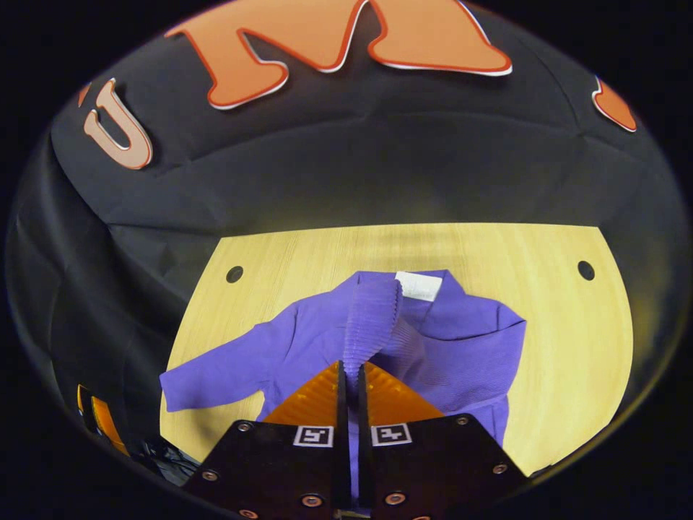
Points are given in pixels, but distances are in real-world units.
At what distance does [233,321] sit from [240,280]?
124mm

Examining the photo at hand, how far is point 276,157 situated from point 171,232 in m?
0.525

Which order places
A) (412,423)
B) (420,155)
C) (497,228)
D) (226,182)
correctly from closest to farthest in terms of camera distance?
(412,423) → (420,155) → (226,182) → (497,228)

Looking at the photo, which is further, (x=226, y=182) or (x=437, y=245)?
(x=437, y=245)

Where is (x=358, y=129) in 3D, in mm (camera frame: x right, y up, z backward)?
(16, 195, -262)

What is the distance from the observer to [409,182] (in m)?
0.363

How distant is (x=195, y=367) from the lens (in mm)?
372

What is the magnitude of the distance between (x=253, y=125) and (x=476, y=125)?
0.300m

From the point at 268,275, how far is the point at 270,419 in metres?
0.470

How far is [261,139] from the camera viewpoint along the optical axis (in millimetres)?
284

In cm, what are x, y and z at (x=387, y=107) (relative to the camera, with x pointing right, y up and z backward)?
(5.0, 20.8, -22.1)

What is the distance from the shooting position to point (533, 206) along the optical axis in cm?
35.0

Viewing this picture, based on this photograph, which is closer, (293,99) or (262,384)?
(293,99)

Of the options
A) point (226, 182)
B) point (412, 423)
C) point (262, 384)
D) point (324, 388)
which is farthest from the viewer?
point (226, 182)

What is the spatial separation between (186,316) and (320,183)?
0.505 m

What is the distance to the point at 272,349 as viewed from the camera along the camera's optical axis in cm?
38.1

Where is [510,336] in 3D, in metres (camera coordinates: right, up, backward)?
(0.264, -0.137, -0.286)

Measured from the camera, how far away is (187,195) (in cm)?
41.8

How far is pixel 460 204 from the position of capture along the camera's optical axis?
402mm

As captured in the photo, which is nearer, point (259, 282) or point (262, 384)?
point (262, 384)

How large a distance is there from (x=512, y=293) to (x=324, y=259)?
0.395 m

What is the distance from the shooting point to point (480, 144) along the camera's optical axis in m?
0.246

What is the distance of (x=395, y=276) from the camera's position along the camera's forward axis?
16.78 inches
